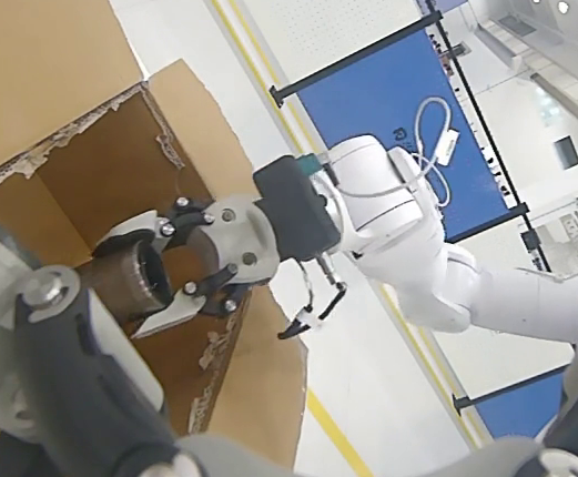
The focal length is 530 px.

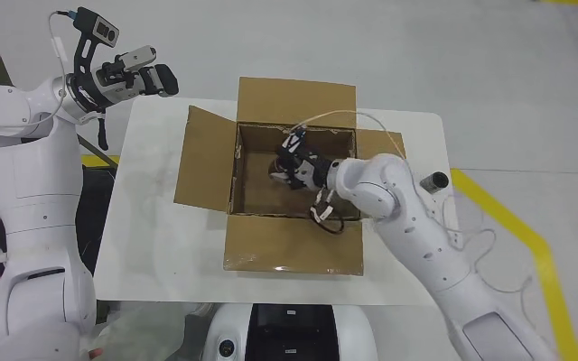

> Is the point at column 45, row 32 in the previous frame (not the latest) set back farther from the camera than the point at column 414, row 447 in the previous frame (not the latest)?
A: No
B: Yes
A: No
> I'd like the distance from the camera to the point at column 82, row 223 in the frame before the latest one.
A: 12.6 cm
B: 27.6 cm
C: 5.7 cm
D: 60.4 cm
D: 60.4 cm
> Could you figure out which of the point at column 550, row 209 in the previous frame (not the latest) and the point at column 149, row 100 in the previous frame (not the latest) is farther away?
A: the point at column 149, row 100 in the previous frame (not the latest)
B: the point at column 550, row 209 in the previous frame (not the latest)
B: the point at column 550, row 209 in the previous frame (not the latest)
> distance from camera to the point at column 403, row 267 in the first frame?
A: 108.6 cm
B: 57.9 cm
B: 57.9 cm
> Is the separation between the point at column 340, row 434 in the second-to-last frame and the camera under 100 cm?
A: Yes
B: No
B: No
